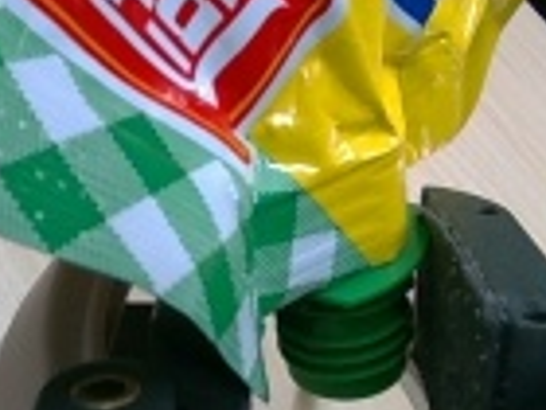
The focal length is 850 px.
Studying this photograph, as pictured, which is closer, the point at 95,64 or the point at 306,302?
the point at 95,64

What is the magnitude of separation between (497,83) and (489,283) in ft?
1.32

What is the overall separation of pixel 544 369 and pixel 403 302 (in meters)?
0.02

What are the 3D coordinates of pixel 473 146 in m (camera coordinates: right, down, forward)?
(0.095, -0.028, 0.402)

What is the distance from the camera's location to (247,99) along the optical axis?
73mm

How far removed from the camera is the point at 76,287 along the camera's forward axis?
9.2 cm

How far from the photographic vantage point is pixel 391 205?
3.41 inches

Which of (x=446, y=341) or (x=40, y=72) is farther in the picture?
(x=446, y=341)

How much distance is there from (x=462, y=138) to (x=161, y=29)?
13.80 inches

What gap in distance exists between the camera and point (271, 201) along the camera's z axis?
0.08 metres

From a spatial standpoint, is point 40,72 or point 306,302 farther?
point 306,302

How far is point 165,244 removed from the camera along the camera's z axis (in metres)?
0.06

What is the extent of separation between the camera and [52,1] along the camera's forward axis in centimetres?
5.7

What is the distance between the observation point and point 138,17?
63mm

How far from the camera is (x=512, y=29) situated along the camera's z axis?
0.54 metres

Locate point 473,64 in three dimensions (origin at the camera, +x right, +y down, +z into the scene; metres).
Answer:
(0.021, -0.015, 0.089)
